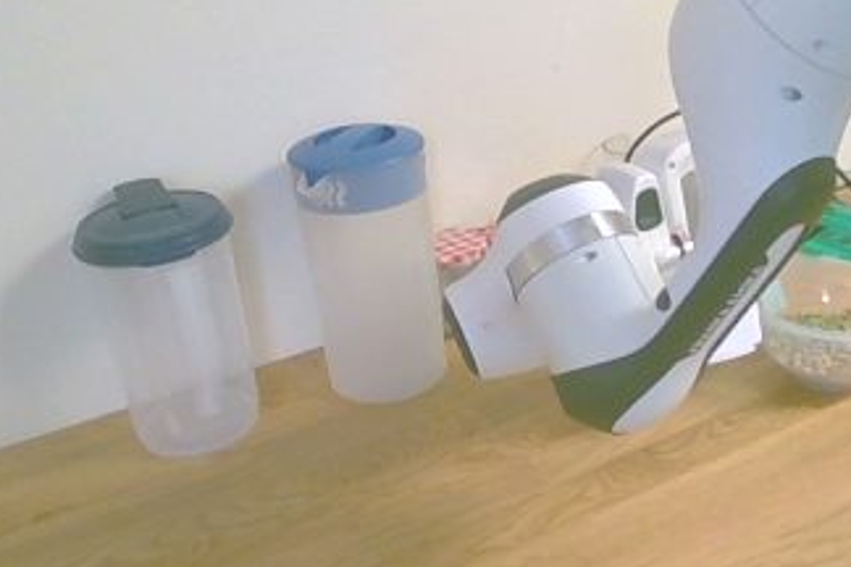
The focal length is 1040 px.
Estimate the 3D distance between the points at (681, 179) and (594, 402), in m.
0.228
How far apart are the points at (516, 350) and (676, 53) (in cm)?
28.8
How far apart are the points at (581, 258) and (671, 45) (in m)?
0.176
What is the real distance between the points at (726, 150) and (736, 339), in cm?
35.9
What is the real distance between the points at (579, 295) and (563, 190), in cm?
7.4
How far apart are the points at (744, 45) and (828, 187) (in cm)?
9.8
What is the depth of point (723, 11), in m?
0.507
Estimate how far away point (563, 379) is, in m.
0.681
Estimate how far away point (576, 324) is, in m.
0.668
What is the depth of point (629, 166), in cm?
80.3
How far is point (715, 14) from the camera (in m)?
0.512
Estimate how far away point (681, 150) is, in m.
0.796
